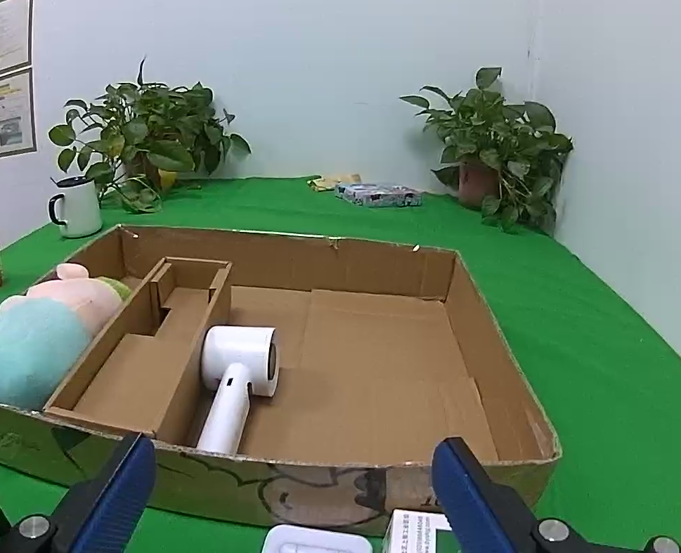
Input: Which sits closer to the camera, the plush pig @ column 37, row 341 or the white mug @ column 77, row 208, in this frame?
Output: The plush pig
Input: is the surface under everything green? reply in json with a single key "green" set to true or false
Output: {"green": true}
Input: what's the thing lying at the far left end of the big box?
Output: it's a soft plush toy in pink and light blue.
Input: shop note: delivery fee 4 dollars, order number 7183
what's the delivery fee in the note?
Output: the delivery fee is 4 dollars.
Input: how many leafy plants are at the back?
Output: two plants
